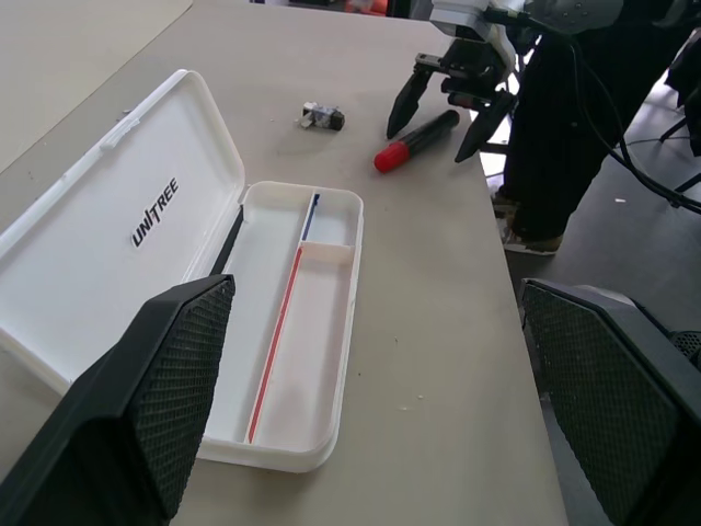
Relative to the camera, the spot at pixel column 91, row 380 sits at a depth of 2.4 in.
The spot at pixel column 502, row 339 has a depth from the camera of 10.3 in.
Looking through the camera, the spot at pixel column 174, row 160 is about 9.8 in away.
Between the spot at pixel column 30, row 244 and the spot at pixel column 500, row 354, the one that lies farther from the camera is the spot at pixel column 500, row 354.
Comparing how far the spot at pixel column 497, row 269 and the spot at pixel column 516, row 410 are from the camera, the farther is the spot at pixel column 497, row 269.
